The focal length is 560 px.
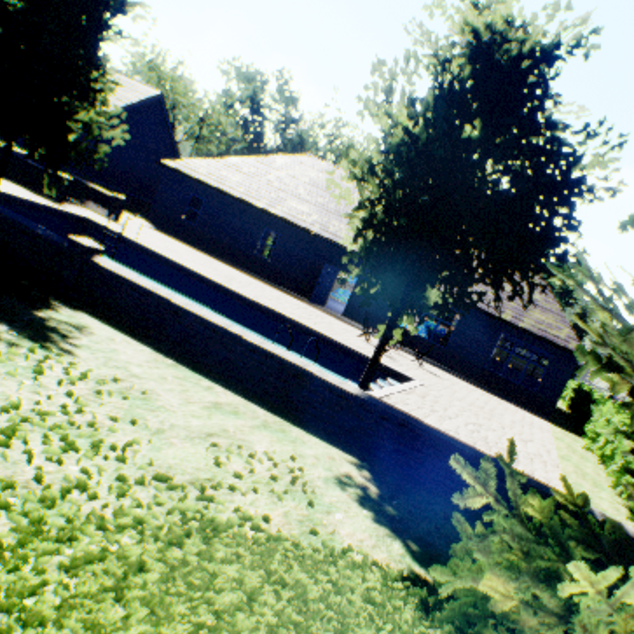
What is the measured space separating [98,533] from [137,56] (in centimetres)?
1112

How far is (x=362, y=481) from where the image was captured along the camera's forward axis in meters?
7.46

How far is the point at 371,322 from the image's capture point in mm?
29663

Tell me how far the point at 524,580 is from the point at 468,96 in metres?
9.14

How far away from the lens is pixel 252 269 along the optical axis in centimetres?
3242

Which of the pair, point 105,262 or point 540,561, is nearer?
point 540,561

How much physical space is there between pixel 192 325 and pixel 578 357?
23.9ft

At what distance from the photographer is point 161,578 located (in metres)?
3.96

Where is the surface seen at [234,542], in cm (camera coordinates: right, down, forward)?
(-67, 192, 474)

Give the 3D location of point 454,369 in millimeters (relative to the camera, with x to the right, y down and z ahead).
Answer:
(7154, 2719, 27832)

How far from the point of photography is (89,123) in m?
14.0

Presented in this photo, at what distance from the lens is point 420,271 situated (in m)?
9.52

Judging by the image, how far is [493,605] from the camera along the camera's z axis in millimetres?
2577

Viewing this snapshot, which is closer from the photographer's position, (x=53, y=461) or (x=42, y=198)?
(x=53, y=461)

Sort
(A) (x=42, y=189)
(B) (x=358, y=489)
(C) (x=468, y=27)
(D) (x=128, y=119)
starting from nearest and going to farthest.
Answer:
(B) (x=358, y=489), (C) (x=468, y=27), (A) (x=42, y=189), (D) (x=128, y=119)

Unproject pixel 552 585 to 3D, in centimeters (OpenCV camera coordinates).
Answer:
(113, 130, 243)

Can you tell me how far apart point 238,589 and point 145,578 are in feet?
2.19

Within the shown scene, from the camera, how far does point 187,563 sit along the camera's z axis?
419 cm

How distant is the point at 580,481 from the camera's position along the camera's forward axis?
1360 centimetres

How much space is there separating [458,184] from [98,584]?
720 cm

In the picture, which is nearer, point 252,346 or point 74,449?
point 74,449

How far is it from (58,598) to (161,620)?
626 millimetres

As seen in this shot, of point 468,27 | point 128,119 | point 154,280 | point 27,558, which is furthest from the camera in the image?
point 128,119
